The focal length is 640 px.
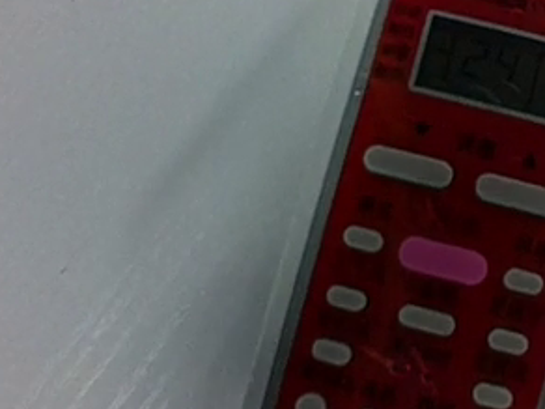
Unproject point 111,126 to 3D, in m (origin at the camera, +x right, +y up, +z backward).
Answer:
(-0.036, 0.017, -0.138)

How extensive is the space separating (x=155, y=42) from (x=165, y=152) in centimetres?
2.6

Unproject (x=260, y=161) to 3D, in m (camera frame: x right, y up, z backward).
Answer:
(-0.002, 0.009, -0.128)

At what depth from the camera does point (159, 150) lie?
5.28 inches

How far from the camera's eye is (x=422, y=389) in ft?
0.321

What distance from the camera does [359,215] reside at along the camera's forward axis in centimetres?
10.5

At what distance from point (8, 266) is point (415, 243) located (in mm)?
93

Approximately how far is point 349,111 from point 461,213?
26 millimetres

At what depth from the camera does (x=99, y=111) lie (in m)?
0.139

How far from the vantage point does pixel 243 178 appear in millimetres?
128

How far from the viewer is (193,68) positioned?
13.5cm

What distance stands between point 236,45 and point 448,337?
74 millimetres

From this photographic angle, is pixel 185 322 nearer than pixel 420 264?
No

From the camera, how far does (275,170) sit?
0.127 meters

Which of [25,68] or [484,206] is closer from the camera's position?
[484,206]

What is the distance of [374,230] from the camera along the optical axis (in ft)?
0.339

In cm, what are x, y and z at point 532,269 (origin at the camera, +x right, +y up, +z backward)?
(4.1, -1.1, -9.6)

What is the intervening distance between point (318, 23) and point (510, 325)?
0.237 feet

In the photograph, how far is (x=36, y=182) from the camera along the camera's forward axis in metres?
0.141

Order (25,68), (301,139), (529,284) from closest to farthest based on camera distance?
(529,284) < (301,139) < (25,68)

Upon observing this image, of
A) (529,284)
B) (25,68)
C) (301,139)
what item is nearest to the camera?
(529,284)

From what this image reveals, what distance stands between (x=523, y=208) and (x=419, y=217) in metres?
0.017
